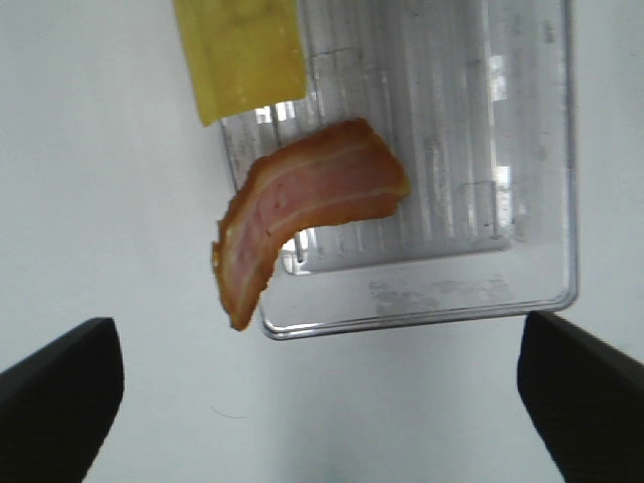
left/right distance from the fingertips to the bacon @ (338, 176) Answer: My estimate is 0.4 inches right.
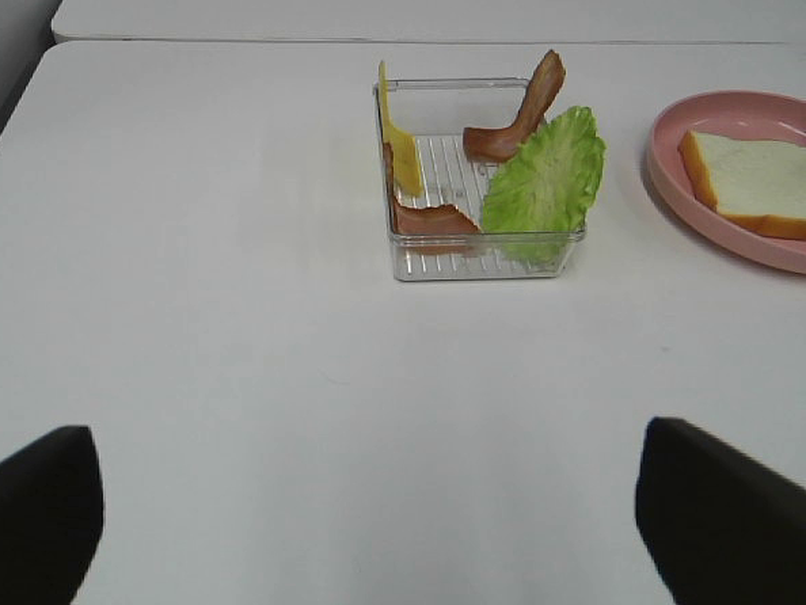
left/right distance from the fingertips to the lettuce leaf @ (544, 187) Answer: My estimate is 5.3 inches right.
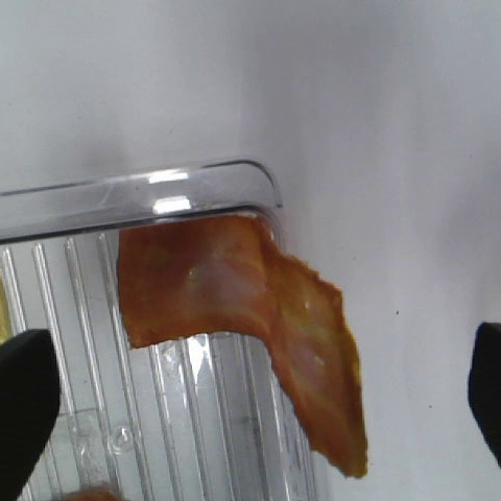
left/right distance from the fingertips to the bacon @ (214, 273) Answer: My estimate is 0.7 inches left.
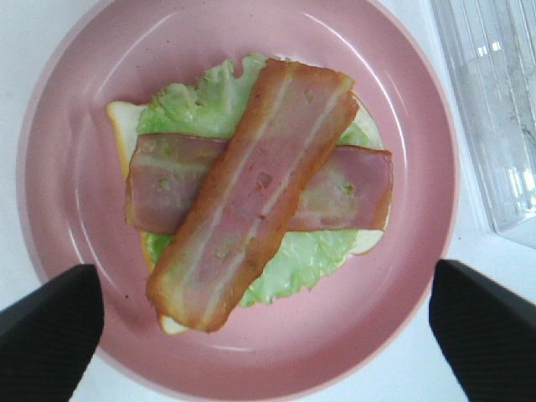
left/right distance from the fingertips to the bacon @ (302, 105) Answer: My estimate is 0.7 inches right.
